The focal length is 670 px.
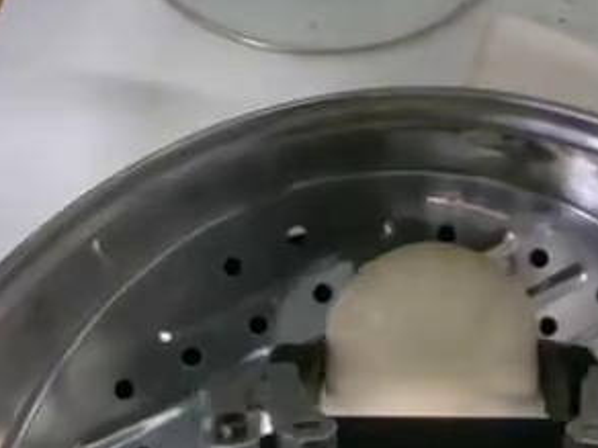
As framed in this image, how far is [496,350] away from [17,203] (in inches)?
11.99

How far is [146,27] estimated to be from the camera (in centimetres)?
42.1

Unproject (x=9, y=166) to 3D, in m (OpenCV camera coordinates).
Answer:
(-0.166, -0.034, 0.416)

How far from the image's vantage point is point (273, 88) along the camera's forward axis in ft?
1.337

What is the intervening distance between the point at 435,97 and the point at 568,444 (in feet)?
0.312

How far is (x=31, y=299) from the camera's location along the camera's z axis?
18.7cm

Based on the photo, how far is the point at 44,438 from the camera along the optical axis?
0.730 ft

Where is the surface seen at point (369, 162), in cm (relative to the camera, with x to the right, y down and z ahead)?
(2.3, -1.9, 20.9)

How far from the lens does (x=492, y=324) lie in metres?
0.215

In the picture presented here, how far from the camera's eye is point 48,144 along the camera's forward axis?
41.6cm

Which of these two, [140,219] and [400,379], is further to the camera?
[400,379]

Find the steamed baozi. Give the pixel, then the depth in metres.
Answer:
(426, 328), 0.217 metres

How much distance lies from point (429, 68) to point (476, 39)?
0.036 meters

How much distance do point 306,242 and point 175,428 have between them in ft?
0.277

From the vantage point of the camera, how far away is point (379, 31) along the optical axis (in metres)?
0.404

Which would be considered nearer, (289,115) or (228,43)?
(289,115)

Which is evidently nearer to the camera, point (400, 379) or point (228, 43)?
point (400, 379)

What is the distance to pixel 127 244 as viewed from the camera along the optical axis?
19.7cm
